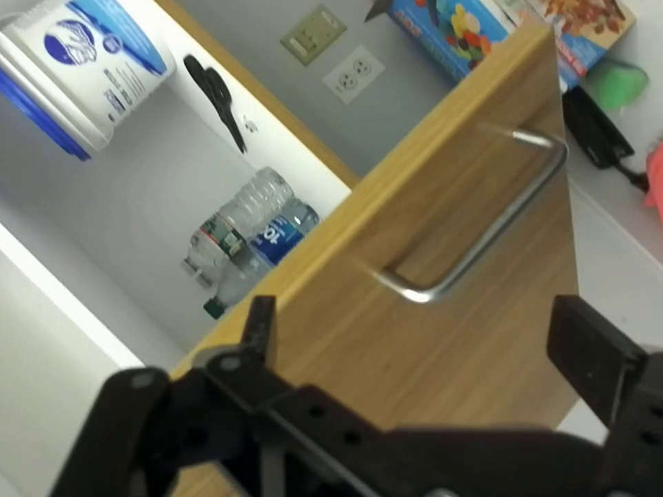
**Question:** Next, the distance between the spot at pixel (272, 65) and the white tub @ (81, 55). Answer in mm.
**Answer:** About 403 millimetres

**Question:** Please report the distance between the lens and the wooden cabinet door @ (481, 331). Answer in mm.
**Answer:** About 328 millimetres

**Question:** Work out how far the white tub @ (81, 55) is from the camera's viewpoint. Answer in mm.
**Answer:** About 612 millimetres

